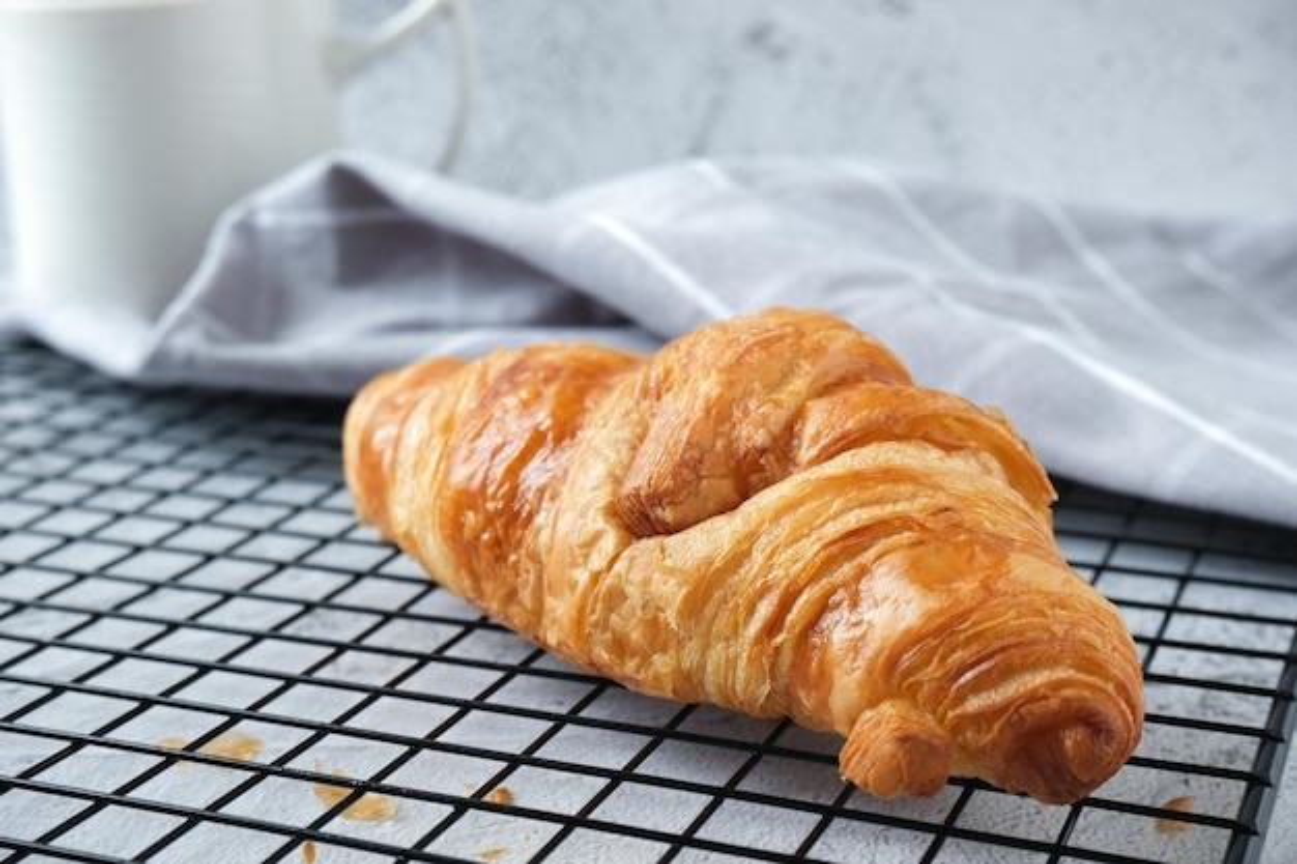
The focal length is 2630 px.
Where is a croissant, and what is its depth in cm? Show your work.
Pixel: (767, 545)
Edge pixels: (357, 396), (1140, 682)
Size in the image = sqrt((1140 - 357)^2 + (682 - 396)^2) = 834 px
Real size: about 13.3 cm
Distance from the camera = focal length * real size / size in the image = 2630 * 13.3 / 834 = 41.9 cm
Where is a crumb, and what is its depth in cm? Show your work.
Pixel: (222, 744)
Edge pixels: (158, 742), (264, 746)
Size in the image = sqrt((264 - 158)^2 + (746 - 742)^2) = 106 px
Real size: about 1.8 cm
Distance from the camera = focal length * real size / size in the image = 2630 * 1.8 / 106 = 44.7 cm
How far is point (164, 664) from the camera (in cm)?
46.3
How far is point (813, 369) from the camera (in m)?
0.432
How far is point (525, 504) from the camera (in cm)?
44.6
